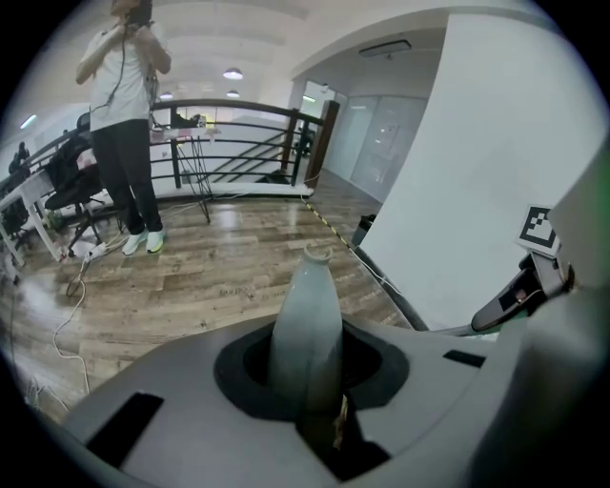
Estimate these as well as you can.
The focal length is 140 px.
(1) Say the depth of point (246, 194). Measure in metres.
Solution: 1.54 m
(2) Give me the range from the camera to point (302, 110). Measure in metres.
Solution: 2.93 m
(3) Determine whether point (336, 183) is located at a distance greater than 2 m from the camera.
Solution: Yes
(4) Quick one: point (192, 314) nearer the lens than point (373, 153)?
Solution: Yes
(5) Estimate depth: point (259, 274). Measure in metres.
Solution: 0.85 m
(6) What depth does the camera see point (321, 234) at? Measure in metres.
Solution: 1.35 m
